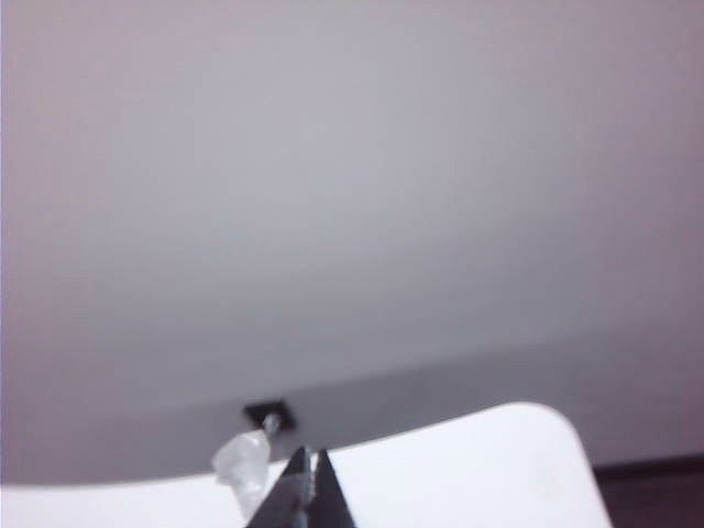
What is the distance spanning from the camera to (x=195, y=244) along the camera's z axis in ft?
2.56

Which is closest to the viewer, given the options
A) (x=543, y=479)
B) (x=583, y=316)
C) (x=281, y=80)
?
(x=543, y=479)

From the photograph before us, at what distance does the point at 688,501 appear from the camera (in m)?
1.06

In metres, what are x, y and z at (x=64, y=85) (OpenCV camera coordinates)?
(-0.389, -0.235, 0.664)

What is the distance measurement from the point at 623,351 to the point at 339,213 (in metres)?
0.53

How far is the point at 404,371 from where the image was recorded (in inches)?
35.31

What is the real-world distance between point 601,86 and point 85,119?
674 mm

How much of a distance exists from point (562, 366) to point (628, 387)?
0.14m

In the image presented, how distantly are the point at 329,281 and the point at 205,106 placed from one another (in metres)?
0.31

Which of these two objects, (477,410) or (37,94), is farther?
(477,410)

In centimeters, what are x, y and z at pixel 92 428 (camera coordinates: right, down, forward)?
(-56.3, 35.2, 106.6)

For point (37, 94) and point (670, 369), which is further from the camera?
point (670, 369)

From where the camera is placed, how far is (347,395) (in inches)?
37.08

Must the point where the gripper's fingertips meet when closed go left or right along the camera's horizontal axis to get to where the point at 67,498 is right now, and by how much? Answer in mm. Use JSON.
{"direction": "left", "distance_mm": 333}

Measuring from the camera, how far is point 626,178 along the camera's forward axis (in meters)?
0.67

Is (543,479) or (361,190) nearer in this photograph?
(543,479)

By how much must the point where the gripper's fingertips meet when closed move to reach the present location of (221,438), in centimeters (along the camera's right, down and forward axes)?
(-27.5, 32.8, 94.8)

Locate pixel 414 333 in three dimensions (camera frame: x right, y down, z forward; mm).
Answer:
(95, 121, 848)

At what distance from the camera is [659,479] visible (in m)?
1.12

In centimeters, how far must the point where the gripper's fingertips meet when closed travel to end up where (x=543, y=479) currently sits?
40.1

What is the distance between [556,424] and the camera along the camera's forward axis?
0.47 meters

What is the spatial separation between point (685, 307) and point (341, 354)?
1.819 ft

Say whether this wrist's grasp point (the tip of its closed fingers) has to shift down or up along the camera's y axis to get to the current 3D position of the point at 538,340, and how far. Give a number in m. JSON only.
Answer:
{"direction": "down", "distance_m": 0.093}

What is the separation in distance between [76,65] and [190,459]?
819 mm

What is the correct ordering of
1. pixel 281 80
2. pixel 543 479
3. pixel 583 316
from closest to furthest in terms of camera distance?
pixel 543 479, pixel 281 80, pixel 583 316

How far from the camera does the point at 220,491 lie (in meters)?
0.53

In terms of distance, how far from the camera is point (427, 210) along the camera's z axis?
72.2 cm
